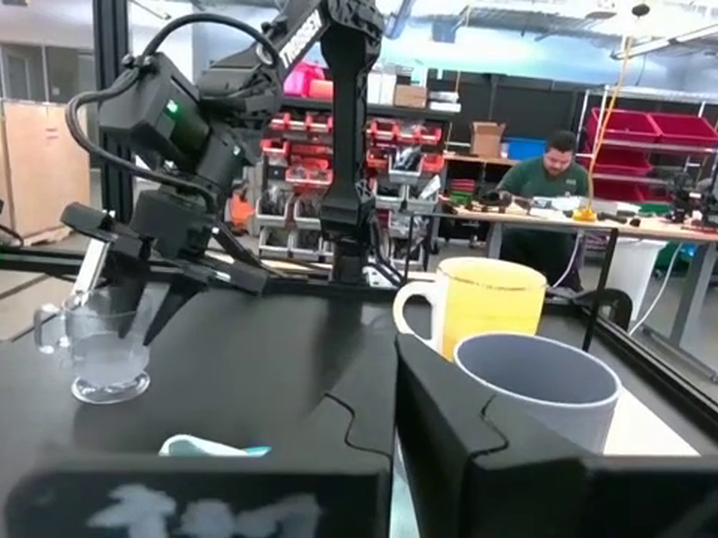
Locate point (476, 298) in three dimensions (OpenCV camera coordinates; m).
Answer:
(0.087, 0.022, 0.363)

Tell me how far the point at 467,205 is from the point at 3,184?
2.945 metres

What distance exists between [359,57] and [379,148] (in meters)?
1.555

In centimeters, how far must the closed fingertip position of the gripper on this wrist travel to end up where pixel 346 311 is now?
57.7

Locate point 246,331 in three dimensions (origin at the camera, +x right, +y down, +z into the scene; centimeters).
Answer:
(-13.9, 7.6, 59.0)

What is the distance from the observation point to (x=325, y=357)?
1.769ft

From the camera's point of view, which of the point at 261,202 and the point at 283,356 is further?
the point at 261,202

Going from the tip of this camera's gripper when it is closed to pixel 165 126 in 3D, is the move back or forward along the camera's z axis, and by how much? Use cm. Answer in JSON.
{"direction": "forward", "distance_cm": 27.3}

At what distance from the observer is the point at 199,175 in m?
0.424

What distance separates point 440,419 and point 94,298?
0.419 m

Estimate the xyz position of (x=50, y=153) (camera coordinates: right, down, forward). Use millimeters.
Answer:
(-2210, -829, 3369)

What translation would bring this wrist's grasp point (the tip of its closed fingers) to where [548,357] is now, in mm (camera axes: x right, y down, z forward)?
(105, 34, 182)

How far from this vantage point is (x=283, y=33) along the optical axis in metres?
0.505

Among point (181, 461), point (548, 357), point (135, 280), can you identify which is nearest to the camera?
point (181, 461)

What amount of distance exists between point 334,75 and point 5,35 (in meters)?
5.036

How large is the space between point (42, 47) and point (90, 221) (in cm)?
509.8

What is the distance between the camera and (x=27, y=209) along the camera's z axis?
322.7 centimetres

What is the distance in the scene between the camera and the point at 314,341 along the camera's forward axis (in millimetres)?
580

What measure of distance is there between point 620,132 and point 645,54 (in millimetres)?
1475

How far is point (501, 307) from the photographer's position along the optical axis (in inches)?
14.20

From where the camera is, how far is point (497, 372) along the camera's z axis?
11.50 inches

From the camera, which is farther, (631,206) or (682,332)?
(682,332)

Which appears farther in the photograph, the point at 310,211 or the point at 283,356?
the point at 310,211

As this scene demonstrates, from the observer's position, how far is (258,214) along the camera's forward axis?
87.89 inches

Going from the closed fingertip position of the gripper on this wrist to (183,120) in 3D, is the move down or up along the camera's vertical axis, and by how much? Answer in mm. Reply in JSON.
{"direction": "up", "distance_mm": 142}

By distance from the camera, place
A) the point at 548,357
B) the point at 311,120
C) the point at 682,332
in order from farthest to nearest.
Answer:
the point at 682,332, the point at 311,120, the point at 548,357

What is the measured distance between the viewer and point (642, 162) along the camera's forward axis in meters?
3.650
